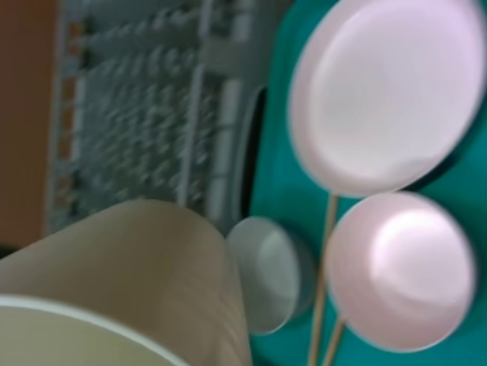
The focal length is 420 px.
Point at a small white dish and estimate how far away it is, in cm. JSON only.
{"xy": [271, 254], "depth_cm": 44.1}
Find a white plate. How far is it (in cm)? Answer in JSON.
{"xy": [392, 69], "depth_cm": 36.1}
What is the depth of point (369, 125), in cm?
37.8
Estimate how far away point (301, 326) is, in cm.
45.2
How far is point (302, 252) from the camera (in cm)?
41.4
